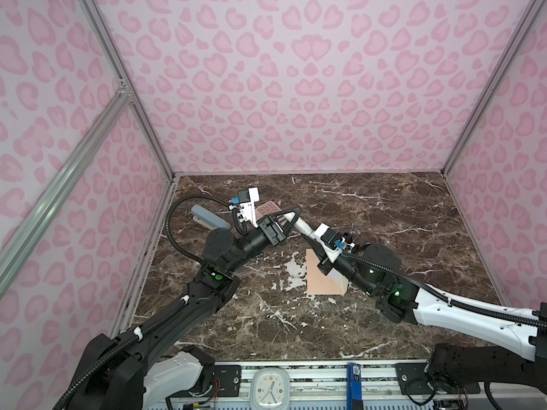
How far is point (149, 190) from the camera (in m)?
1.13
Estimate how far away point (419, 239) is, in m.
1.03
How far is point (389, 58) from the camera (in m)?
0.92
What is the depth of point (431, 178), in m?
1.21
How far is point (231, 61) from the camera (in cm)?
91.7
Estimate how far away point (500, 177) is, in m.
0.97
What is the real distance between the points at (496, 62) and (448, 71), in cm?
14.2
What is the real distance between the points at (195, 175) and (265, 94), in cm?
47.1
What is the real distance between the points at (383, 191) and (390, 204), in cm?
6.7
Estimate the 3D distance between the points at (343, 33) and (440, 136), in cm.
56.9
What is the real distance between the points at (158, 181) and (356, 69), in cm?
88.2
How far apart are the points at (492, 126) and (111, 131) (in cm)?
128.3
